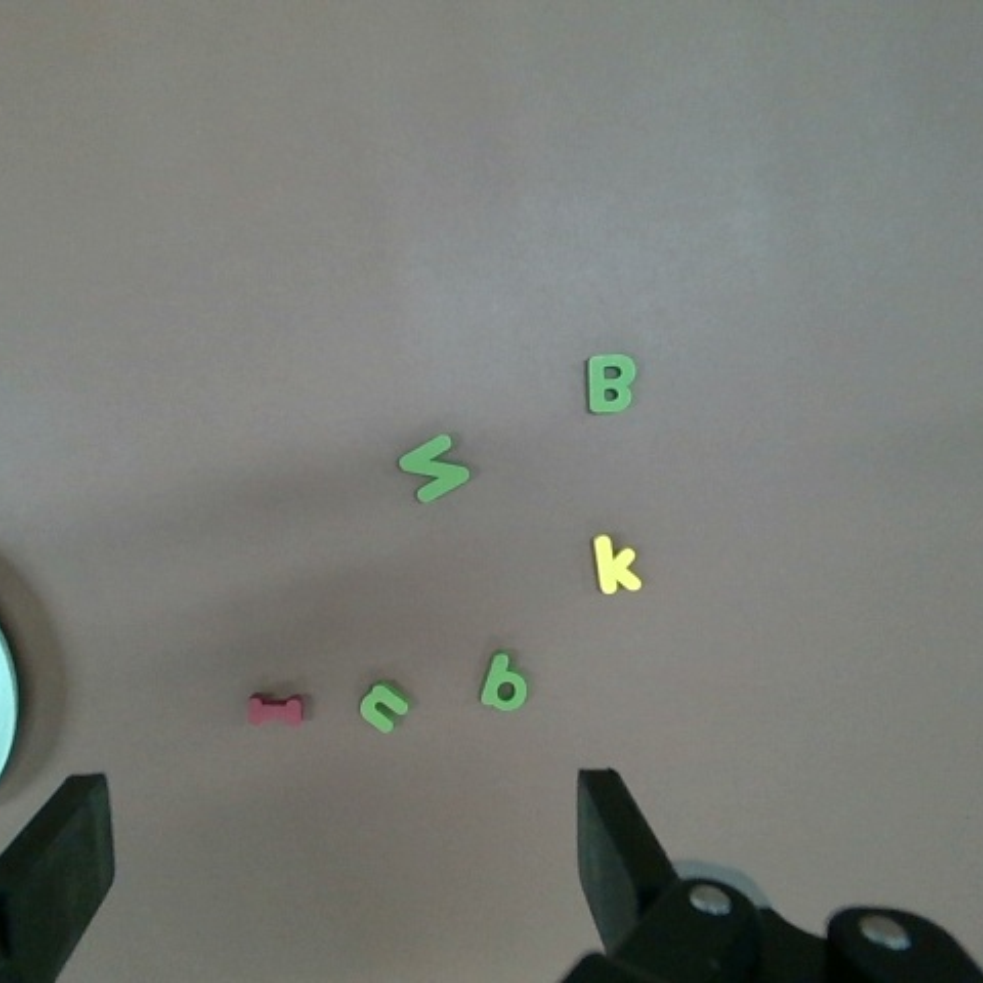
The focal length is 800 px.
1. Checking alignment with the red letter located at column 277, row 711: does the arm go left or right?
left
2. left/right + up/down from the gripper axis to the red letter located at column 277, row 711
left 5.8 cm / down 10.4 cm
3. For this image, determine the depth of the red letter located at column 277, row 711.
46.9 cm
